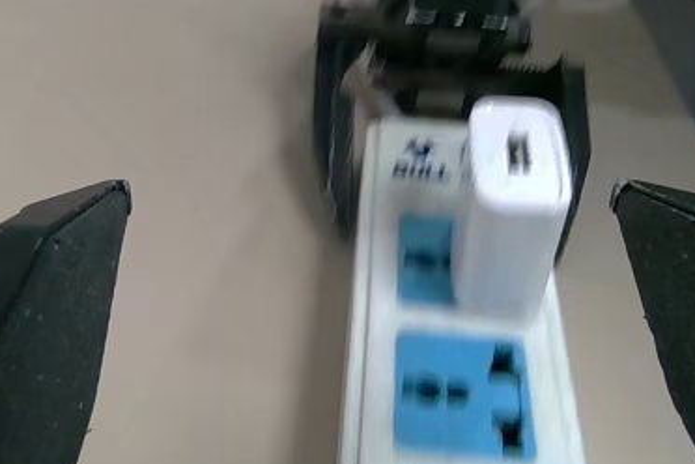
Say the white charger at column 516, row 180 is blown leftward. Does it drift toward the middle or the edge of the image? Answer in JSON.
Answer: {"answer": "the middle"}
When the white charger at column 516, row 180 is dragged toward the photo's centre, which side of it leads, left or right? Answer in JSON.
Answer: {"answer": "left"}
